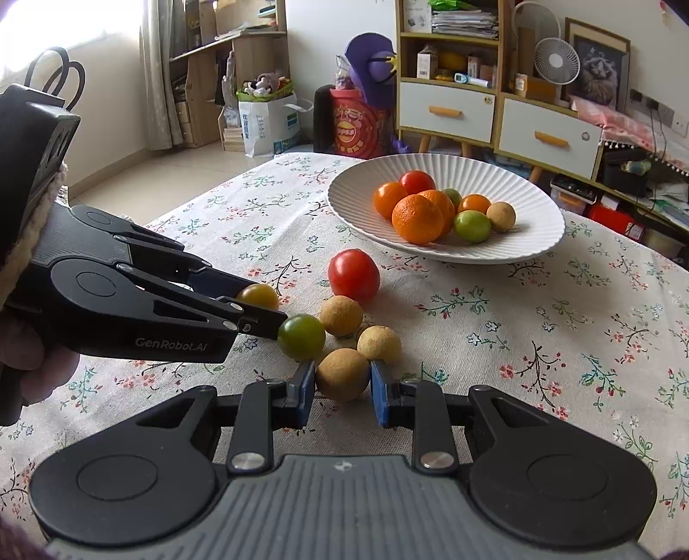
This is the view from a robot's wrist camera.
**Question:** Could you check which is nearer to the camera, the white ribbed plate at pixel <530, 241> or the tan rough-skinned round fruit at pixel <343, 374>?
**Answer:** the tan rough-skinned round fruit

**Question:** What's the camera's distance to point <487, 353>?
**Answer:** roughly 17.4 centimeters

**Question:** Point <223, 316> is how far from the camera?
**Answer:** roughly 14.2 centimeters

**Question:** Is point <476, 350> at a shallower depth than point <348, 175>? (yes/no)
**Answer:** yes

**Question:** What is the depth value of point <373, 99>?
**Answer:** roughly 111.0 centimeters

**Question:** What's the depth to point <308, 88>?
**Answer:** roughly 144.9 centimeters

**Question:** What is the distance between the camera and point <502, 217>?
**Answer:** roughly 23.1 centimeters

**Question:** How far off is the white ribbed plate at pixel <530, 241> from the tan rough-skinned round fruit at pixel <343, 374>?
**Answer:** roughly 17.6 centimeters

